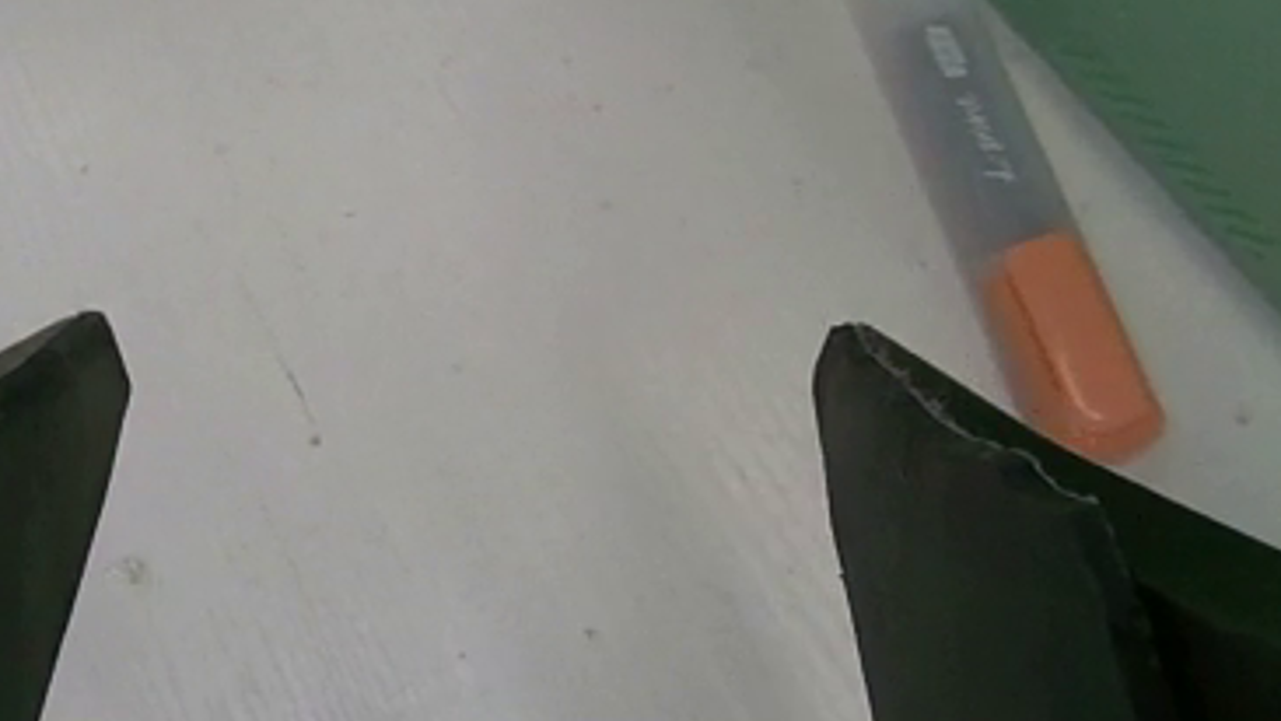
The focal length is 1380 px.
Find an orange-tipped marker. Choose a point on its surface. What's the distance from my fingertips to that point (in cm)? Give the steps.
Where the fingertips would meet: at (464, 359), depth ≈ 14.9 cm
Orange-tipped marker: at (1006, 204), depth ≈ 28.8 cm
Forward = object depth - fingertip depth = 28.8 - 14.9 = 13.9 cm
Right of the fingertips ≈ 10.8 cm
Down from the fingertips ≈ -1.7 cm
Total distance = √(forward² + right² + down²) = √(13.9² + 10.8² + (-1.7)²) = 17.7 cm
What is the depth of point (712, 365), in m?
0.296
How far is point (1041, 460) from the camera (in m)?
0.105
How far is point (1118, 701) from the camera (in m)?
0.078
